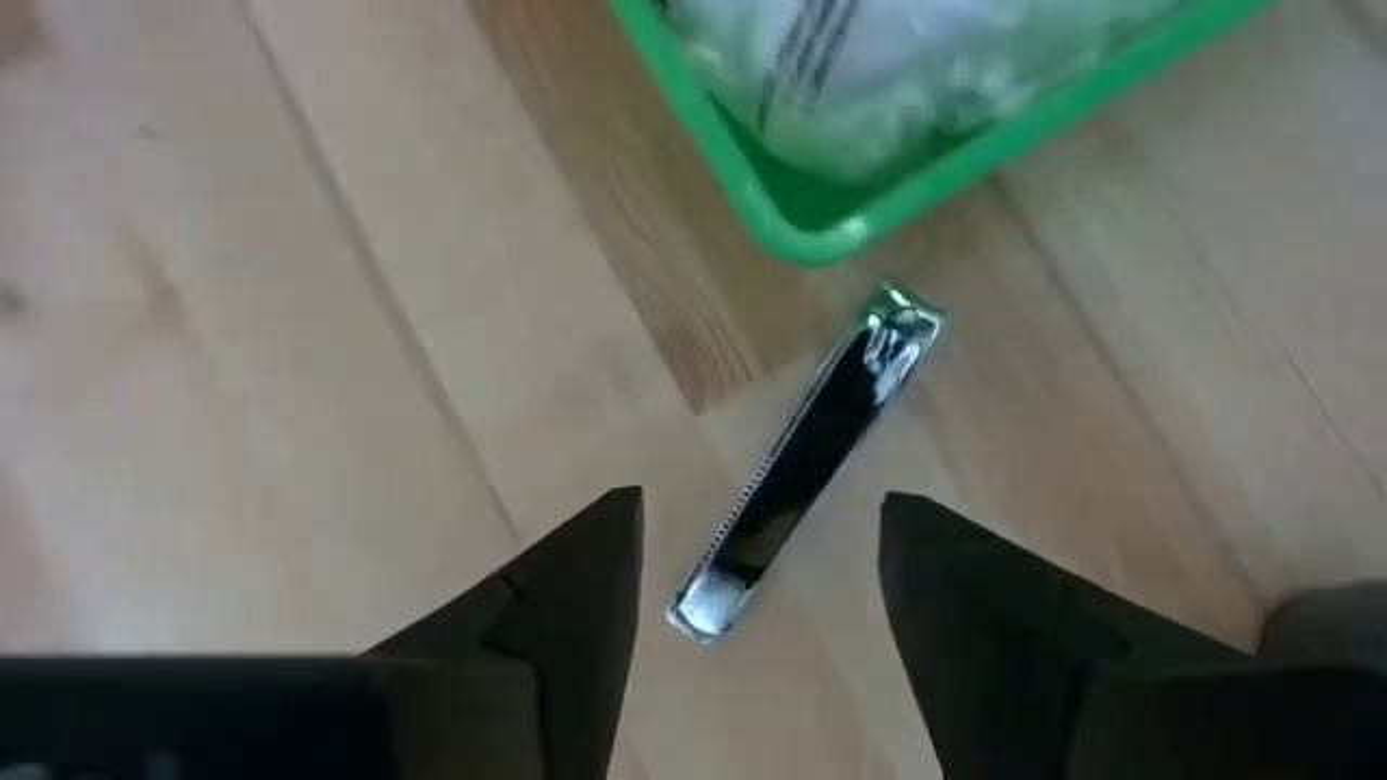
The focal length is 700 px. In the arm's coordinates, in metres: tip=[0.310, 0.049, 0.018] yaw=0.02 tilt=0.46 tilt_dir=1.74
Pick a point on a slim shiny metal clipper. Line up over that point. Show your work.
Slim shiny metal clipper: pixel (802, 469)
Where the gripper would land: (759, 501)
Offset right in the picture ≈ 0.009 m
Offset up in the picture ≈ 0.007 m
Picture right, in the arm's axes = (cos(yaw), sin(yaw)) = (cos(0.02), sin(0.02)) = (1.000, 0.020)
Picture up, in the arm's axes = (-sin(yaw), cos(yaw)) = (-0.020, 1.000)
Move = offset right * picture right + offset up * picture up = 0.009 * (1.000, 0.020) + 0.007 * (-0.020, 1.000) = (0.009, 0.007) m
Goal = tip + move = (0.310, 0.049) + (0.009, 0.007) = (0.319, 0.056) m
Distance to move = sqrt(0.009^2 + 0.007^2) = 0.011 m
Lined up before moving (within 0.02 m)? 0.011 < 0.02, so yes
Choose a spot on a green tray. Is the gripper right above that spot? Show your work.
Green tray: pixel (870, 206)
Where the gripper would land: (759, 501)
Offset right in the picture ≈ 0.013 m
Offset up in the picture ≈ 0.039 m
Picture right, in the arm's axes = (cos(yaw), sin(yaw)) = (cos(0.02), sin(0.02)) = (1.000, 0.020)
Picture up, in the arm's axes = (-sin(yaw), cos(yaw)) = (-0.020, 1.000)
Move = offset right * picture right + offset up * picture up = 0.013 * (1.000, 0.020) + 0.039 * (-0.020, 1.000) = (0.012, 0.039) m
Goal = tip + move = (0.310, 0.049) + (0.012, 0.039) = (0.322, 0.088) m
Distance to move = sqrt(0.012^2 + 0.039^2) = 0.041 m
Lined up (within 0.02 m)? 0.041 >= 0.02, so no
